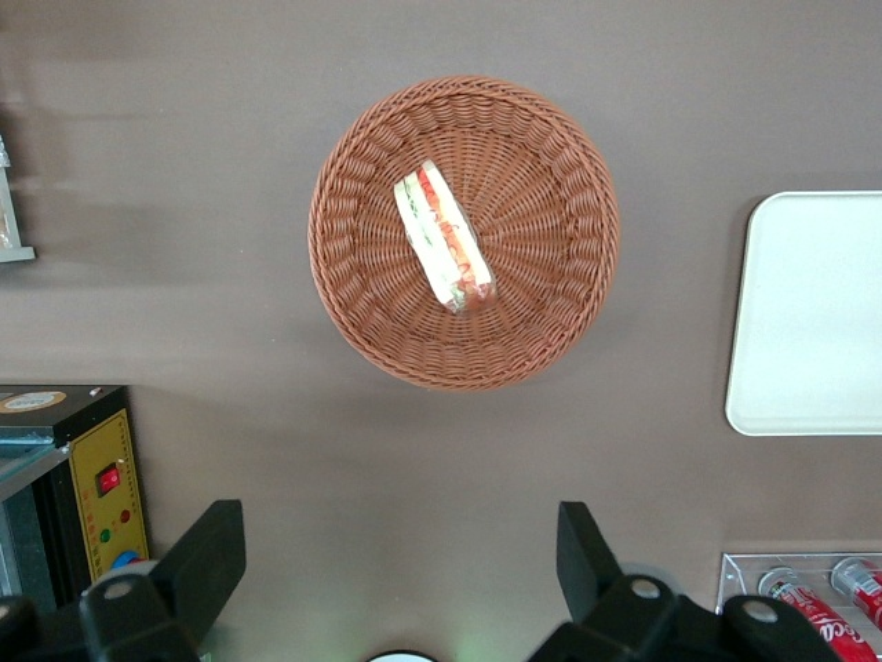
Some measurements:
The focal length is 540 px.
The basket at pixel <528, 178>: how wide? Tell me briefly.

I'd put it at 290 mm.

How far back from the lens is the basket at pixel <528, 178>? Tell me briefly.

Estimated at 528 mm.

